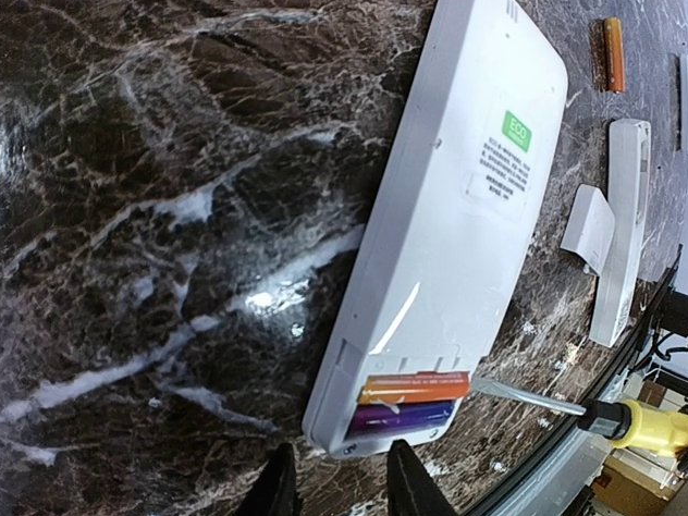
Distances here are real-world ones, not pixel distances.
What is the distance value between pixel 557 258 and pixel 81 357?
18.6 centimetres

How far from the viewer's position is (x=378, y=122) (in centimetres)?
8.6

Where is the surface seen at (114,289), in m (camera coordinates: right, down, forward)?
(-0.045, 0.006, 0.064)

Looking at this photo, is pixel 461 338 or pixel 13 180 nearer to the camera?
pixel 13 180

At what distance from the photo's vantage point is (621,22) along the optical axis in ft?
0.536

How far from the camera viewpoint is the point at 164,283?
0.227 ft

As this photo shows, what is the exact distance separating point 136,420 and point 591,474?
887mm

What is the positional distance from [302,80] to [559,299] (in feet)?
0.554

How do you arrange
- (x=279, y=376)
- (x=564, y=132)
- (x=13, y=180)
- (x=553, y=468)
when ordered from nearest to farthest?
(x=13, y=180)
(x=279, y=376)
(x=564, y=132)
(x=553, y=468)

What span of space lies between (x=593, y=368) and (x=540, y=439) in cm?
8.7

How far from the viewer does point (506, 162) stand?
0.090m

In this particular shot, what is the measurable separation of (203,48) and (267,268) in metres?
0.048

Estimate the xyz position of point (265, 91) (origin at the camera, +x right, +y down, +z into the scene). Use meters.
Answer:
(-0.016, -0.034, 0.070)

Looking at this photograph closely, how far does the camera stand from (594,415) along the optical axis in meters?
0.102

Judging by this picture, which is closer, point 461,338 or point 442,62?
point 442,62

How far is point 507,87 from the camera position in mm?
83

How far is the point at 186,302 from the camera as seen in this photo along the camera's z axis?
73 mm

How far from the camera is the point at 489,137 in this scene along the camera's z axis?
8.4 centimetres

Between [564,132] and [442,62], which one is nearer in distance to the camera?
[442,62]

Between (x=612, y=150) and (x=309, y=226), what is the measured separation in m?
0.185

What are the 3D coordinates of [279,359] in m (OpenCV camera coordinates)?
(-0.016, 0.025, 0.089)

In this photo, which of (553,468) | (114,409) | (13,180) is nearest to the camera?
(13,180)

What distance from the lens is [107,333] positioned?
6.5 cm
